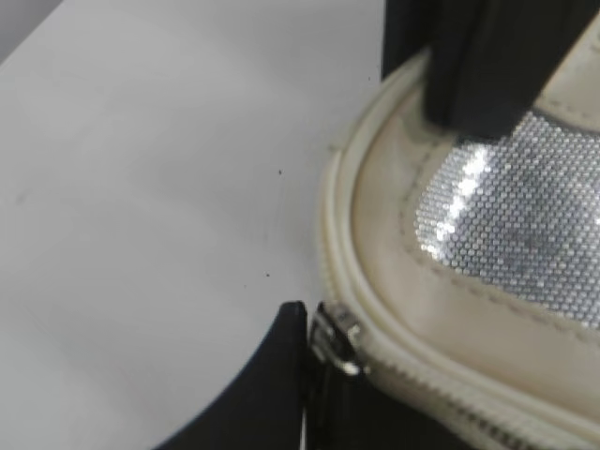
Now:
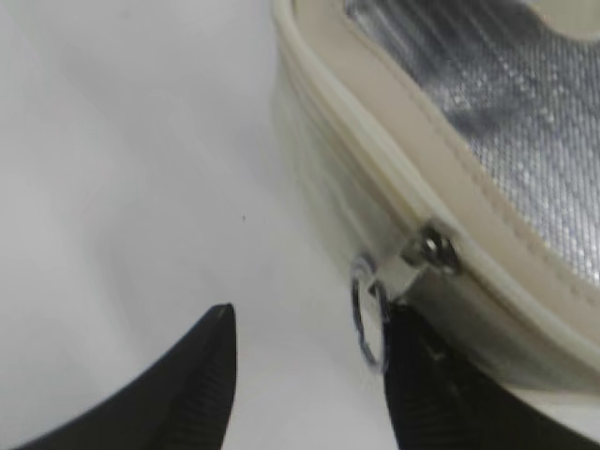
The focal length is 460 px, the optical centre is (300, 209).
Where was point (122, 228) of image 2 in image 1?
out of view
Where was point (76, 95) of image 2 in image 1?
[5, 312]
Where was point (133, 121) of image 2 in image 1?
[85, 323]
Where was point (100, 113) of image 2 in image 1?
[42, 327]
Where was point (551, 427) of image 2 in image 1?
on the gripper
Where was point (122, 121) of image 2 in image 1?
[71, 327]
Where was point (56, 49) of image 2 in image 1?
out of view
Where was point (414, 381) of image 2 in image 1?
on the gripper
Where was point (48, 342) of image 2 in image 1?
out of view
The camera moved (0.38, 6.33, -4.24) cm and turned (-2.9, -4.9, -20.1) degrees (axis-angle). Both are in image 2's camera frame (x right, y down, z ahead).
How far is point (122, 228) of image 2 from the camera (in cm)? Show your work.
Same point in image 1: out of view, so can't triangulate
Estimated depth ~ 26.2 cm
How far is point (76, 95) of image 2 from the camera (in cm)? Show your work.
Same point in image 1: (5, 312)
Lens distortion: small
Without the rotation = (5, 312) rotated by (2.9, 4.9, 20.1) degrees = (46, 189)
Shift in y = 189 - 95 = 94 px
Pixels from centre = 189 - 209 = -20 px
Depth = (focal length * move down - pixels from centre * move ahead) / shift = (460 * 6.33 - (-20) * (-4.24)) / 94 = (2911.8 - 84.8) / 94 = 2827 / 94 = 30.1 cm
